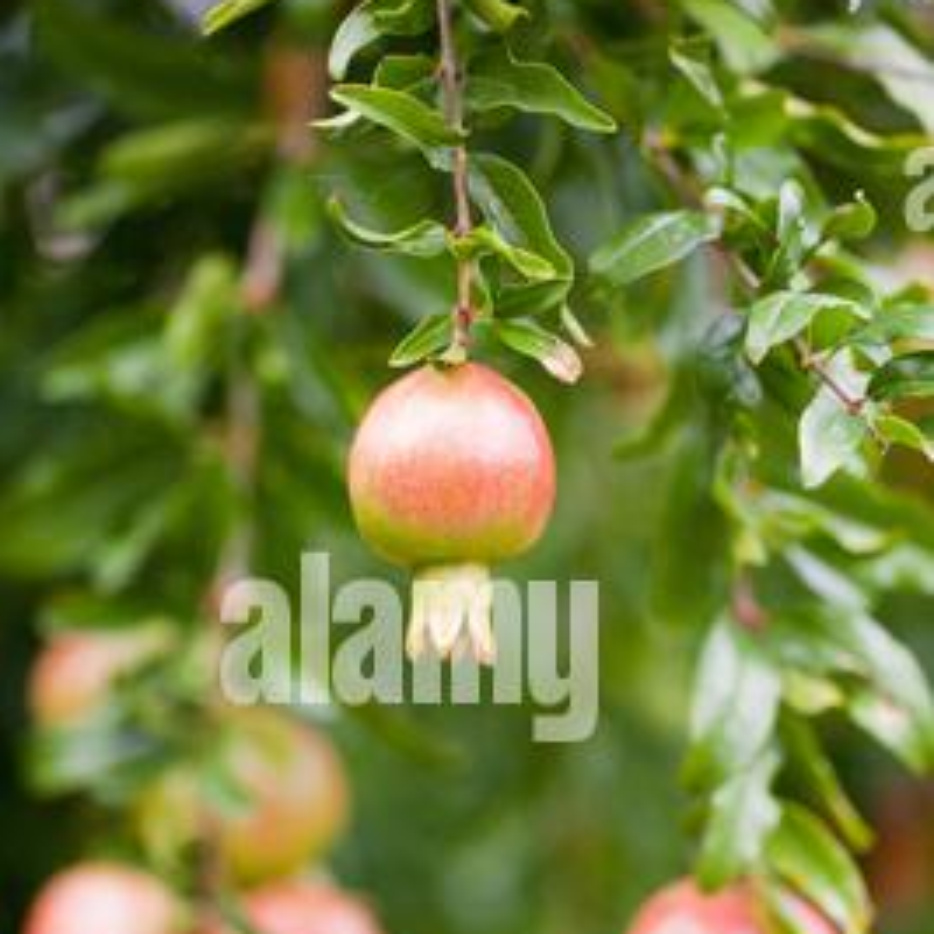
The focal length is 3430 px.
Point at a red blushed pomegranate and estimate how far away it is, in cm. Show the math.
Location: (453, 494)
Opposite edges: (453, 652), (456, 365)
Span in pixels = √((456 - 453)² + (652 - 365)²) = 287 px
Real span ≈ 7.2 cm
Distance from the camera = focal length · real span / span in pixels = 3430 · 7.2 / 287 = 86.0 cm
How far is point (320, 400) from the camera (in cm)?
118.8
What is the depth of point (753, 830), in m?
0.972
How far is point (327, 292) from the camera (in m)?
1.260
